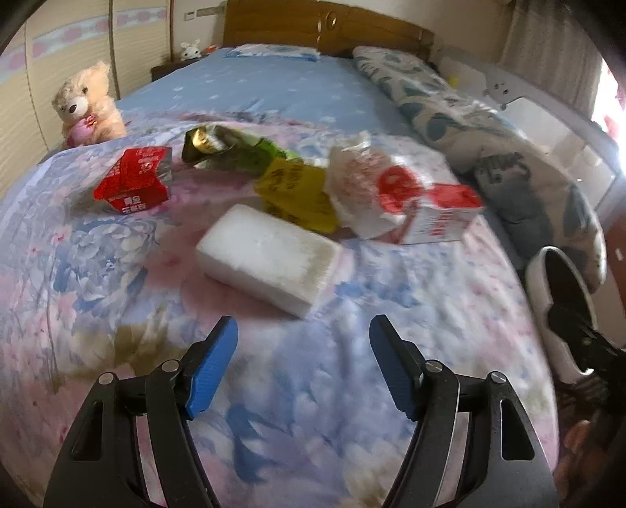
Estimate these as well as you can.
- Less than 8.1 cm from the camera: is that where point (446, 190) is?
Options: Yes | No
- No
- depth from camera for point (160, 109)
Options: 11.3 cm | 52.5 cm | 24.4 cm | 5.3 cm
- 52.5 cm
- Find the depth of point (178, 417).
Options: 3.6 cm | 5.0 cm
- 5.0 cm
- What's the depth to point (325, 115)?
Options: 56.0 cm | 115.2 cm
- 56.0 cm
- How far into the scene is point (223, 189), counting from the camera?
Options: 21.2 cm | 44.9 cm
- 21.2 cm
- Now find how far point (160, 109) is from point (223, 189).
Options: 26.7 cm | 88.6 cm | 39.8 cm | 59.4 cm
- 59.4 cm
